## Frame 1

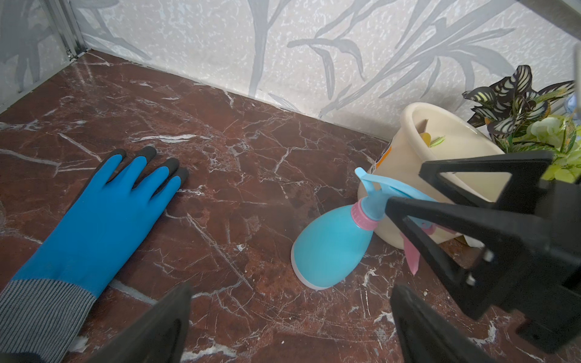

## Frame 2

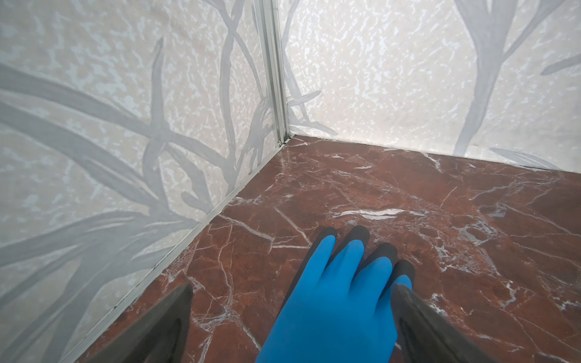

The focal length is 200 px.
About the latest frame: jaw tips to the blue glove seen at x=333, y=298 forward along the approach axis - 2 in
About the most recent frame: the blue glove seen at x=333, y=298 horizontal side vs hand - Right
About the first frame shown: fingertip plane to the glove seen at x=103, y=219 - 5 in
